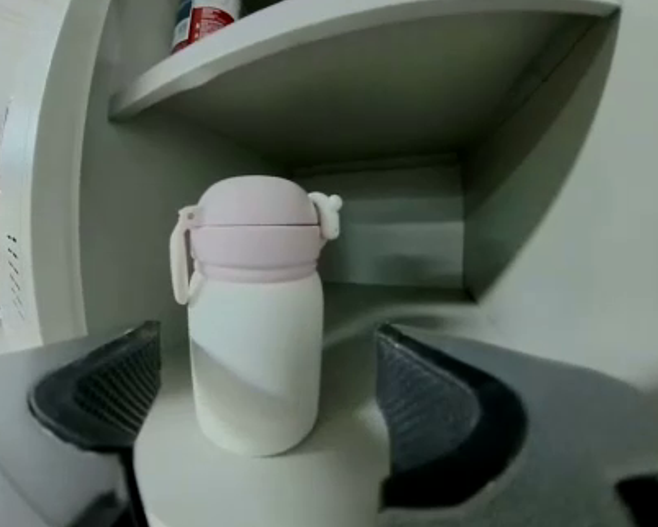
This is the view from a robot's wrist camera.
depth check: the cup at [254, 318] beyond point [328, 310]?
no

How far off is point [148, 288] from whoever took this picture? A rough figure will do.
17 centimeters

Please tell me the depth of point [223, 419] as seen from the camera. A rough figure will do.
11 centimeters

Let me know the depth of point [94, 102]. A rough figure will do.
9 centimeters

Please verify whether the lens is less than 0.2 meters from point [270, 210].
yes

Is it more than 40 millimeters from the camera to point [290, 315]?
yes

